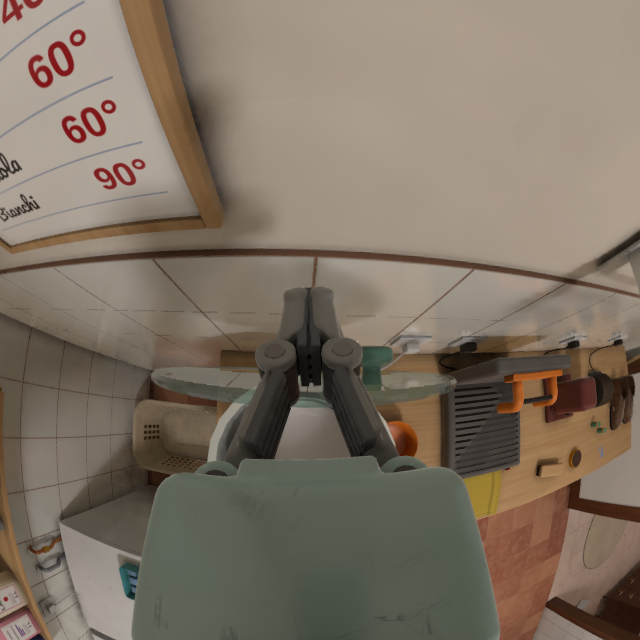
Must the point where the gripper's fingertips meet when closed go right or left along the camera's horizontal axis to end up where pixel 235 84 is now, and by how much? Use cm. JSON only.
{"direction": "left", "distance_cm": 4.5}

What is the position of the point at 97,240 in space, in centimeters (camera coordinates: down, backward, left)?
(-9.7, -26.2, 27.2)

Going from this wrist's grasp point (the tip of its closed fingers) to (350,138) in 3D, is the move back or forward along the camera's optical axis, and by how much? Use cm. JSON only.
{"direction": "forward", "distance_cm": 3.0}

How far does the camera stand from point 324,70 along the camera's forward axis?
0.116 metres

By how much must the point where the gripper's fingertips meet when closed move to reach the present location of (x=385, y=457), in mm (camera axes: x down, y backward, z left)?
(39, 62, -24)

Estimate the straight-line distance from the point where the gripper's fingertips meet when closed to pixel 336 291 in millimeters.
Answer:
268

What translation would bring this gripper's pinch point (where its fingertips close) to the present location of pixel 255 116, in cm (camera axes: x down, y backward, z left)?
(-13.3, -1.1, 3.7)

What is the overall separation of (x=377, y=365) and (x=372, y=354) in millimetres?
11

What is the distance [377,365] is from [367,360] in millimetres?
10

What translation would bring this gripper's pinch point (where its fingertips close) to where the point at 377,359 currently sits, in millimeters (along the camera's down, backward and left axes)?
(26, -56, -45)

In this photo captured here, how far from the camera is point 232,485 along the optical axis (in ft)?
0.163

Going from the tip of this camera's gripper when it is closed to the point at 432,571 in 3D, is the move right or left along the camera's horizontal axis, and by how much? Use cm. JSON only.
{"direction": "right", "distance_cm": 2.5}

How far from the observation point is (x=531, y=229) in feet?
0.787

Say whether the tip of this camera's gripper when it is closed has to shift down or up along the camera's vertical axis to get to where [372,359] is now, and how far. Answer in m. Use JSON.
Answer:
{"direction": "down", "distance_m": 0.026}

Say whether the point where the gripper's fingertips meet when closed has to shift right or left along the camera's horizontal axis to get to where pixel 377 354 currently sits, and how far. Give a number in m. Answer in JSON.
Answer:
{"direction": "right", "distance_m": 0.045}

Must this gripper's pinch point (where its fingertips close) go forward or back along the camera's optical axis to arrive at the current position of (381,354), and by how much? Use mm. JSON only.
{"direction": "forward", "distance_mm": 57}

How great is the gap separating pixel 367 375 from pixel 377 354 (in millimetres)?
19

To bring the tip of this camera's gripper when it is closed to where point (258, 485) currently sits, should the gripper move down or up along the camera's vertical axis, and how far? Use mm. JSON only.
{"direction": "down", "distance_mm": 33}

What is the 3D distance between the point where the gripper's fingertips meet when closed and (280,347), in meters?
0.037

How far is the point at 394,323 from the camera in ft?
1.791
